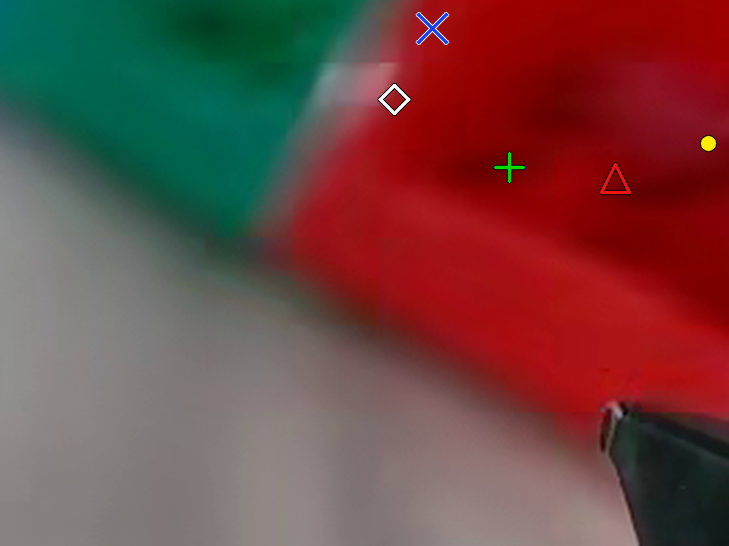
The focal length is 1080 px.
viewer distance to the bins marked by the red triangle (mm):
258
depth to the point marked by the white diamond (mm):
229
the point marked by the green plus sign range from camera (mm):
260
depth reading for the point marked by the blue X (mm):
228
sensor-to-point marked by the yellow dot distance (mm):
258
